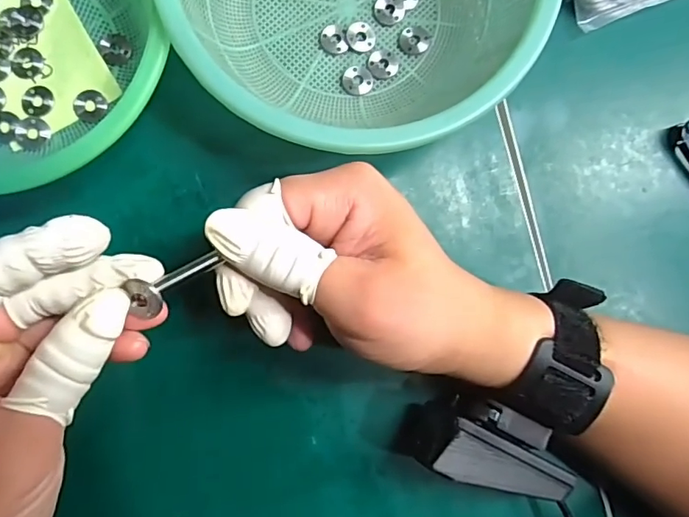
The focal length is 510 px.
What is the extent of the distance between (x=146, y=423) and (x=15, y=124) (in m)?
0.171

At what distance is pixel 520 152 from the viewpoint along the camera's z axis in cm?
29.7

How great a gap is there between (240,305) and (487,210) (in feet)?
0.510

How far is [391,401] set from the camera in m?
0.280

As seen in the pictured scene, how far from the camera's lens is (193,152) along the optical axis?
0.271 metres

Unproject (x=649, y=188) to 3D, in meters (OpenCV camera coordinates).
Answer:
(0.175, -0.041, 0.303)

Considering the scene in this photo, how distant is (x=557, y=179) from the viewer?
297mm

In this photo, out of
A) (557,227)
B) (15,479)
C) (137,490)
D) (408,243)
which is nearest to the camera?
(15,479)

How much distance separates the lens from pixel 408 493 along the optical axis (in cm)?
27.8

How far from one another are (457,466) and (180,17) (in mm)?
233

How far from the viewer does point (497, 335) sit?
0.220 metres

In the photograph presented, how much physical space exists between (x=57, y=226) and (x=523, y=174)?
23.8cm

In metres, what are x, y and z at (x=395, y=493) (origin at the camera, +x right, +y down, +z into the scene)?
(0.026, 0.119, 0.278)

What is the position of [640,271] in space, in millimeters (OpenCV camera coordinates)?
(169, 6, 306)

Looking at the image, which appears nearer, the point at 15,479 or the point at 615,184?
the point at 15,479

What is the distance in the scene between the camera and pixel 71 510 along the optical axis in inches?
10.19

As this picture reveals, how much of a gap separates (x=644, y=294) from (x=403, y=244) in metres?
0.186

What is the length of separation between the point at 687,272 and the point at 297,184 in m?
0.245

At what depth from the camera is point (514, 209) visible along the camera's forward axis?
0.291 metres

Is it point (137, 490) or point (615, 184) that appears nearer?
point (137, 490)

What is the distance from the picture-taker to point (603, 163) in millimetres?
300

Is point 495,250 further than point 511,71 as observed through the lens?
Yes

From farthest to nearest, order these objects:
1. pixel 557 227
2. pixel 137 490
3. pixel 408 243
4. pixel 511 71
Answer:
1. pixel 557 227
2. pixel 137 490
3. pixel 511 71
4. pixel 408 243
